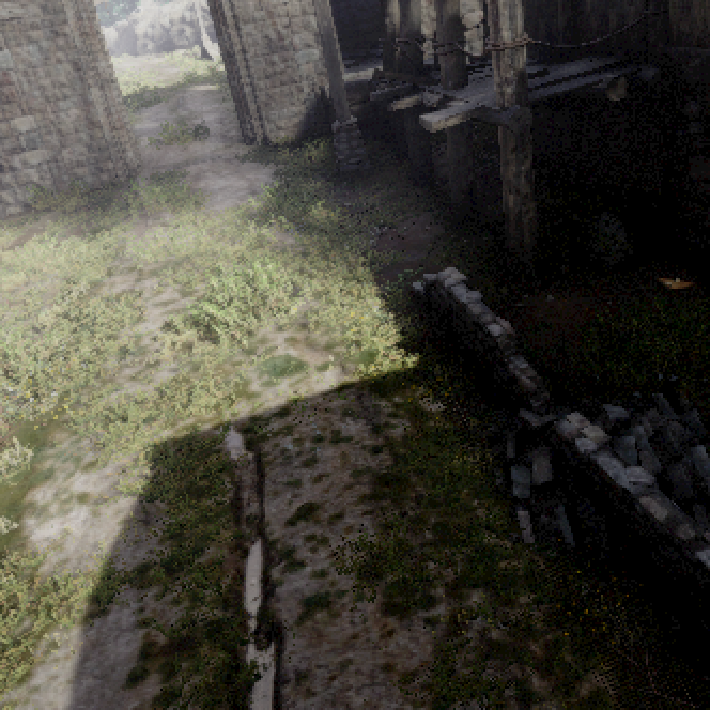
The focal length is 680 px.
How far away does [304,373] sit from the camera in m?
8.22

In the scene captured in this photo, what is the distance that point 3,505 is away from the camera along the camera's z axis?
7372mm

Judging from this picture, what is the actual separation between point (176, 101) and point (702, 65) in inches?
959

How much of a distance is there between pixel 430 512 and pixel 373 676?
146 centimetres

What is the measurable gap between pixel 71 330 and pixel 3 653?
5819mm

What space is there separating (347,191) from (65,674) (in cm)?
1063

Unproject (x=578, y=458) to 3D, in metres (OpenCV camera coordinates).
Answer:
(1.76, 0.77, 5.57)

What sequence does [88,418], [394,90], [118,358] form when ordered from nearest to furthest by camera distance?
[88,418]
[118,358]
[394,90]

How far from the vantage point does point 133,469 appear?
7.30m

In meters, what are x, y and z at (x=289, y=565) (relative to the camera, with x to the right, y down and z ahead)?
(-0.52, 1.62, 5.85)

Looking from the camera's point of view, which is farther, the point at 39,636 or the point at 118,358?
the point at 118,358

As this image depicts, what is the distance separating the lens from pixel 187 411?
25.8 ft

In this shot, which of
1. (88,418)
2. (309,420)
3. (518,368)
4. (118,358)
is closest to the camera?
(518,368)

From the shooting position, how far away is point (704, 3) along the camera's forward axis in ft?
23.9

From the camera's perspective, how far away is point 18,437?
27.8 feet

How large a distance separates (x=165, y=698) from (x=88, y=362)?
5.16 meters

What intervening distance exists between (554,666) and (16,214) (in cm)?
1714

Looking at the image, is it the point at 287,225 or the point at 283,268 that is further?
the point at 287,225

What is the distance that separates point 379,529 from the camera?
5937 millimetres

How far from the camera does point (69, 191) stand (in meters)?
17.9

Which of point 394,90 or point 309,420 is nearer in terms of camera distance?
point 309,420

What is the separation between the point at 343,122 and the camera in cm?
1435

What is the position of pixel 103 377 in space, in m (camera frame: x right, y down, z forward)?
(-3.26, 0.22, 9.12)
